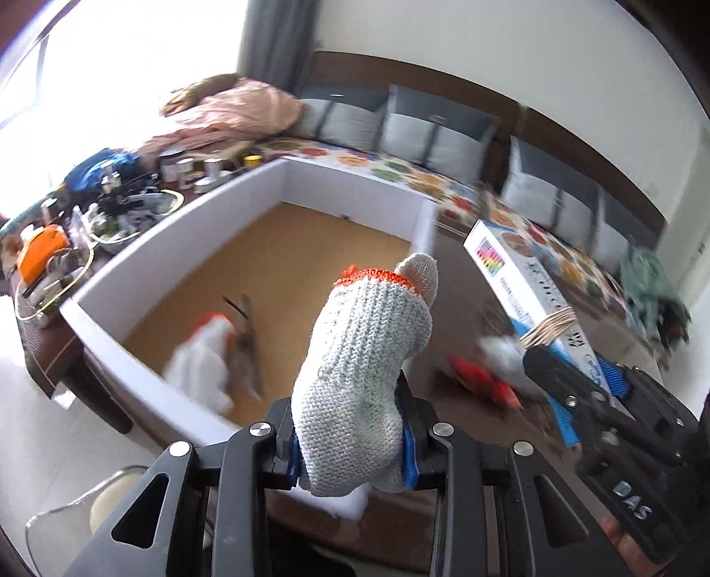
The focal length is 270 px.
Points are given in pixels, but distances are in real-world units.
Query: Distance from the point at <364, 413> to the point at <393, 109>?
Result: 153.4 centimeters.
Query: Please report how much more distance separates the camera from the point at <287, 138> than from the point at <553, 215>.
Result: 20.4 centimeters.
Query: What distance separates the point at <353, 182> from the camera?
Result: 47.9 centimeters.
